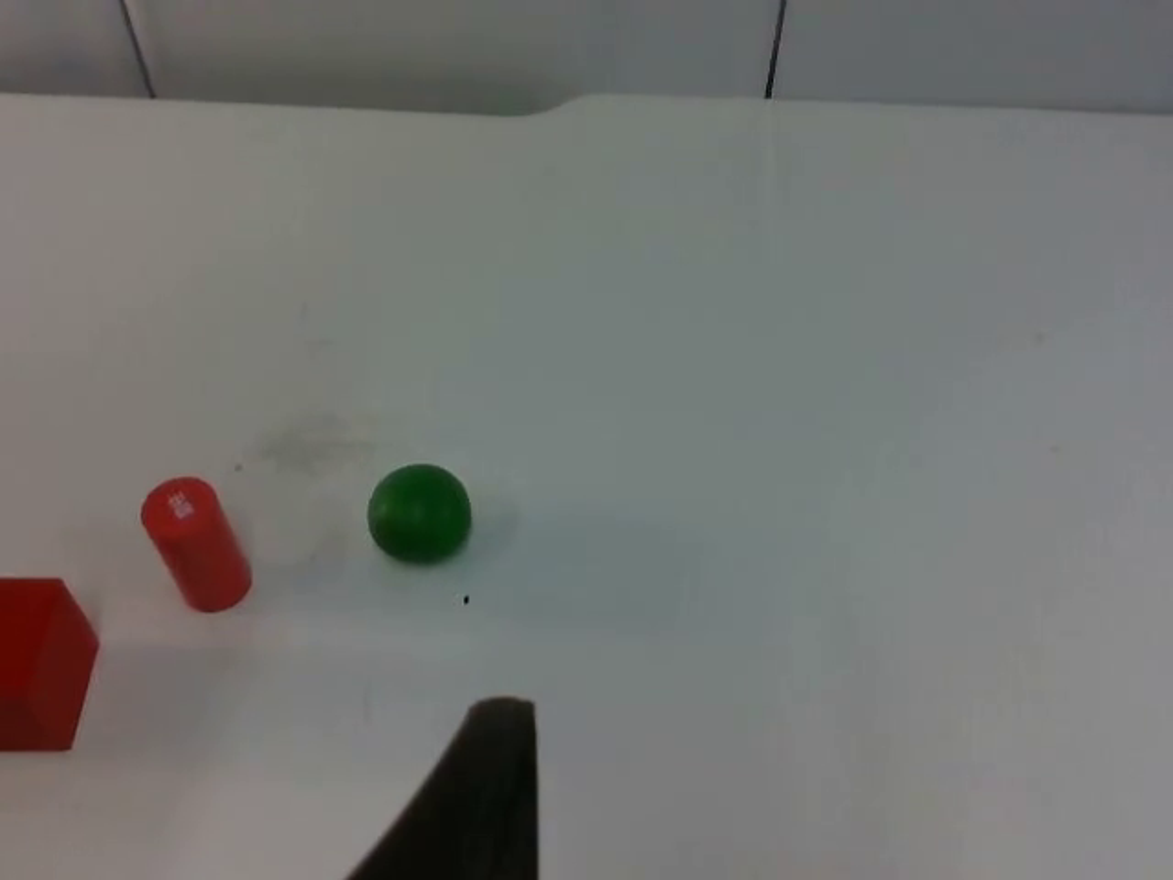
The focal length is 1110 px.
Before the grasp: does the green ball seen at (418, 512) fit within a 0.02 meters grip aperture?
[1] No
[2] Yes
1
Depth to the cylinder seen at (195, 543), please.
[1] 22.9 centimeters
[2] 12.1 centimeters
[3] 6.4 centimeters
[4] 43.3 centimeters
4
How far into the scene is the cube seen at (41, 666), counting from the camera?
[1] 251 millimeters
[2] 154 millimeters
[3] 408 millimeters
3
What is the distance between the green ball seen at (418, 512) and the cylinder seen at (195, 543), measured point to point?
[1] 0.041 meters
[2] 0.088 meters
2
